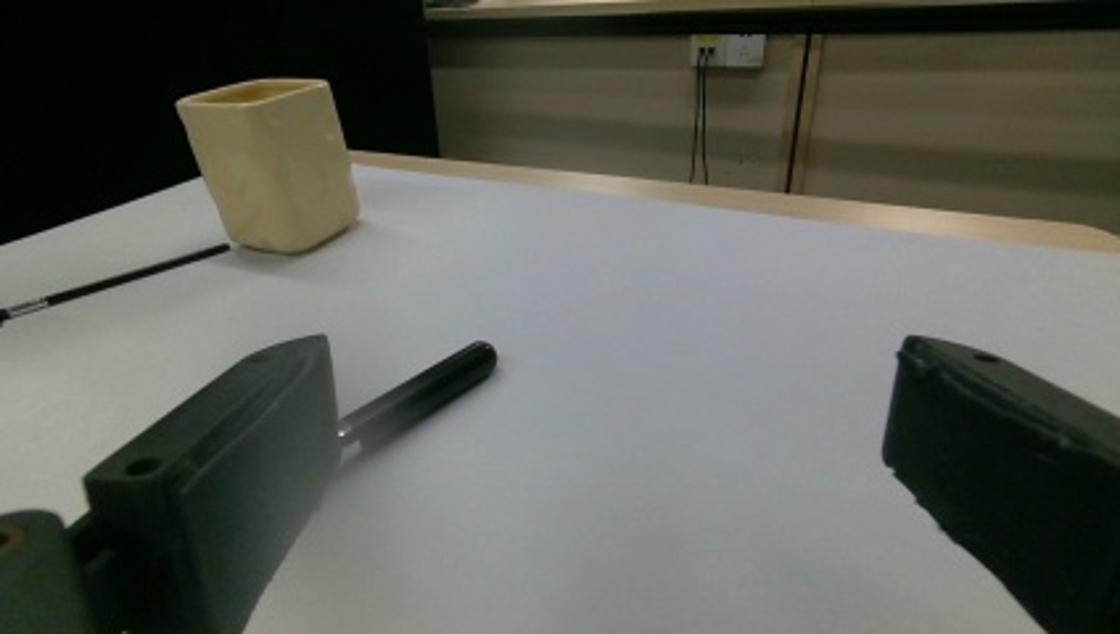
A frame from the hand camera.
I'm curious how wide the cup is. (Unit: cm) Round it. Tell me briefly.
About 10 centimeters.
